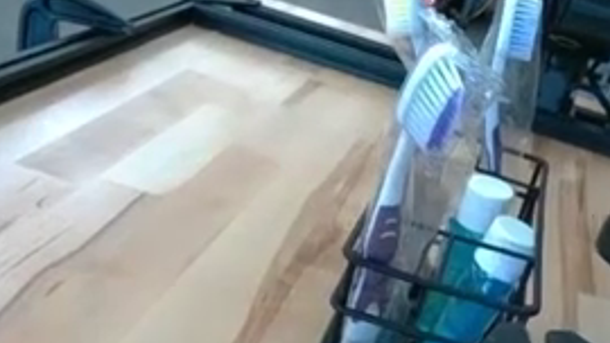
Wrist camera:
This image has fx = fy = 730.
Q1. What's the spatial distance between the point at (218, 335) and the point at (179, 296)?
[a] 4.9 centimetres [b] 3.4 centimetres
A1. [b] 3.4 centimetres

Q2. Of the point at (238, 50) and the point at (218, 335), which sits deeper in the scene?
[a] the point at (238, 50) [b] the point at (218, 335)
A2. [a] the point at (238, 50)

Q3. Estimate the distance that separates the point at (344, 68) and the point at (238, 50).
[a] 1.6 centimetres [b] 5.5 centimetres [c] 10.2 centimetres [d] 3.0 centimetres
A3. [c] 10.2 centimetres

